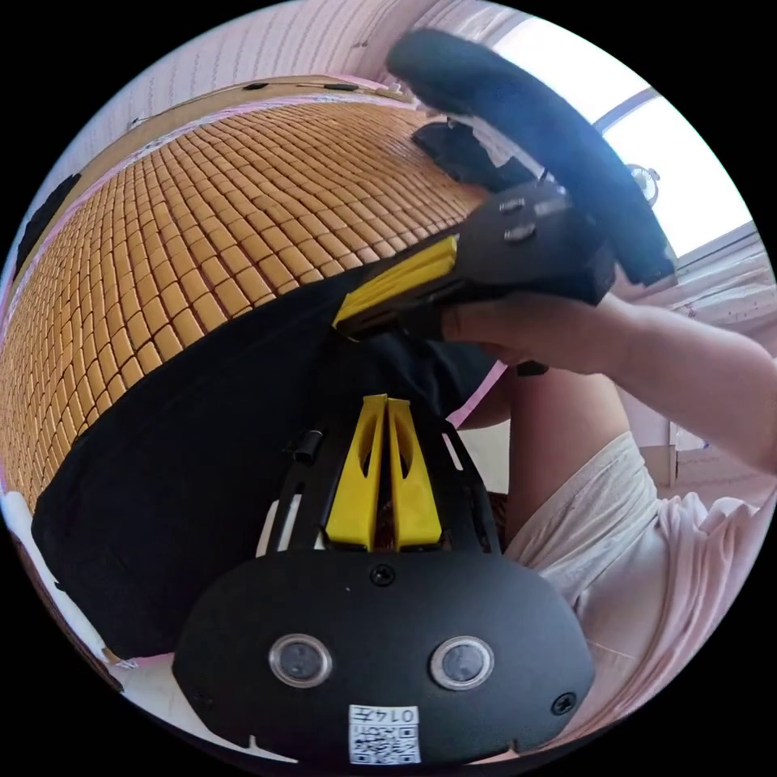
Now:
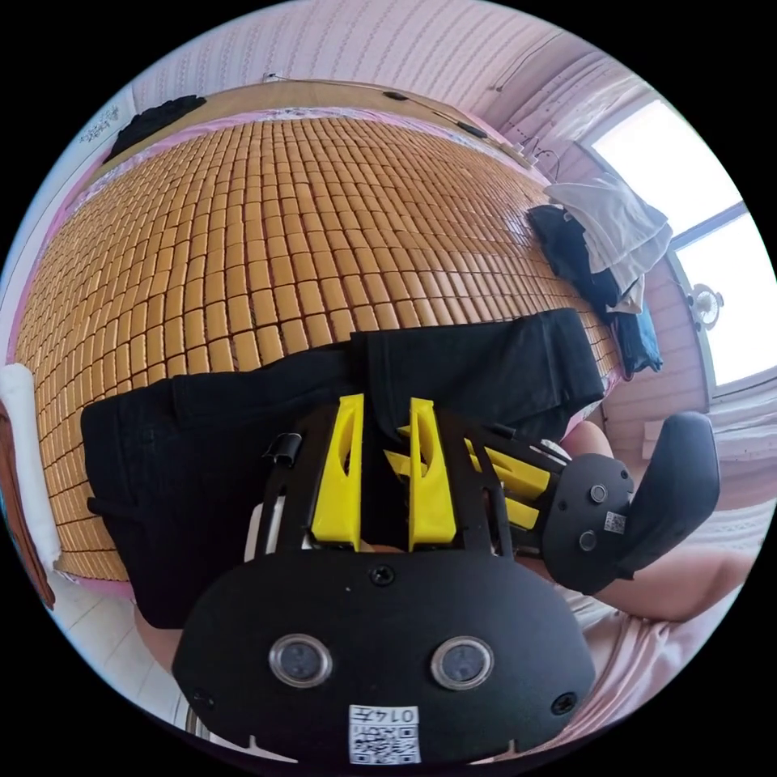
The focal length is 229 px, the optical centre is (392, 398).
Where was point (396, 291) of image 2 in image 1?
[261, 252]
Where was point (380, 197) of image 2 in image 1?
[234, 178]
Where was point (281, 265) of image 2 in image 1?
[148, 283]
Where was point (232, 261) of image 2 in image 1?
[111, 302]
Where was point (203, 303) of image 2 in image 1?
[98, 352]
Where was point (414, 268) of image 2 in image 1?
[278, 223]
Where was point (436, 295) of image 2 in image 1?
[308, 238]
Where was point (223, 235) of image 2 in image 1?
[102, 285]
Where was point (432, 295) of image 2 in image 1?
[303, 240]
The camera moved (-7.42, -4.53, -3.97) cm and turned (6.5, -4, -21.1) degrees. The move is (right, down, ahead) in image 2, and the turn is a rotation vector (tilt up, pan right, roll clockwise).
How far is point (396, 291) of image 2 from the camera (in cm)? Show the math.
In image 1: (261, 252)
Lens distortion: too large to triangulate
Estimated depth ~ 26.9 cm
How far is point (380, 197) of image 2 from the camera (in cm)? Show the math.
In image 1: (234, 178)
Lens distortion: too large to triangulate
Estimated depth ~ 29.0 cm
